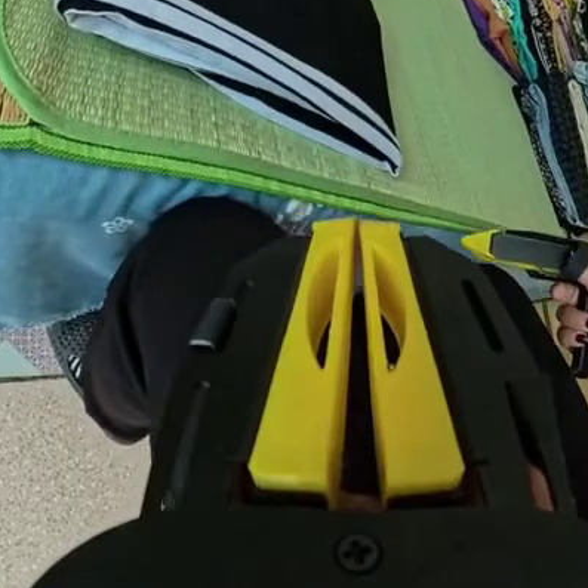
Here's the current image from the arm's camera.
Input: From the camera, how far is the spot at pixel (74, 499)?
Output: 71.7 centimetres.
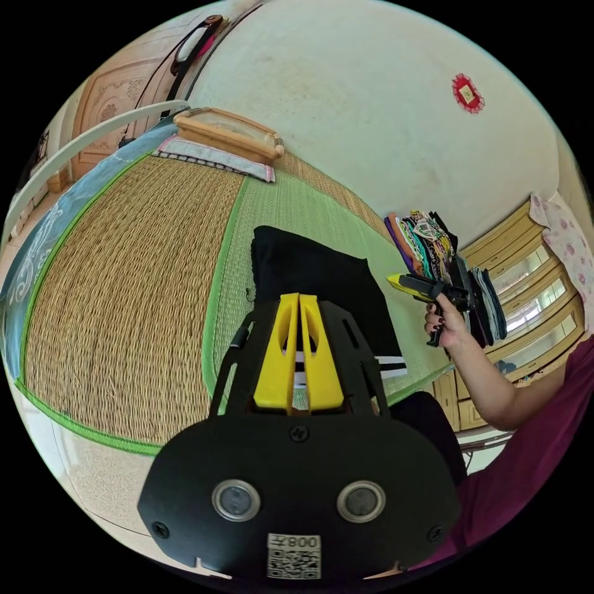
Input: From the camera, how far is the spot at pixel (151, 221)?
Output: 21.7 centimetres.
